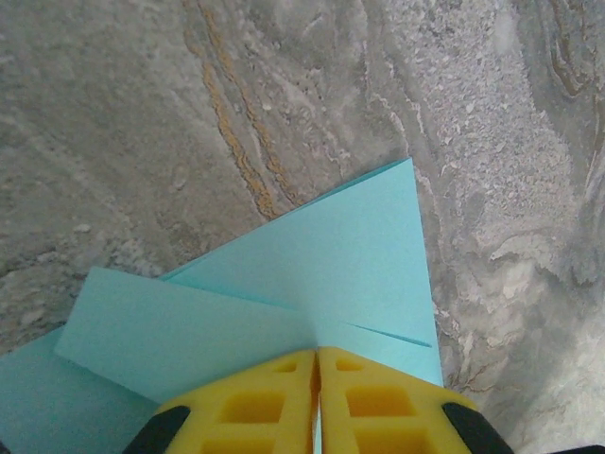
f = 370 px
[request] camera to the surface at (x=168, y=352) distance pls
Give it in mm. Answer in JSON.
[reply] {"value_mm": 69}
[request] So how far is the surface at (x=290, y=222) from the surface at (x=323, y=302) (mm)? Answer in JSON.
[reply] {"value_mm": 23}
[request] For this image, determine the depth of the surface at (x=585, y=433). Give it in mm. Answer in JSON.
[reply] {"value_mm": 255}
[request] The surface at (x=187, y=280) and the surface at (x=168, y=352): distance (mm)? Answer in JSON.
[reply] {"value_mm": 14}
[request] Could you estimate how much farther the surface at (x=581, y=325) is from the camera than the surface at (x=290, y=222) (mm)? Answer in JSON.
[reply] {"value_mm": 127}
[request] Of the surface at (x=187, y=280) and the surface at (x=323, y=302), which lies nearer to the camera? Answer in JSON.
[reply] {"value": "surface at (x=187, y=280)"}
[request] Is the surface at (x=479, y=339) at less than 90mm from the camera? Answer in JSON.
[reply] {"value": false}
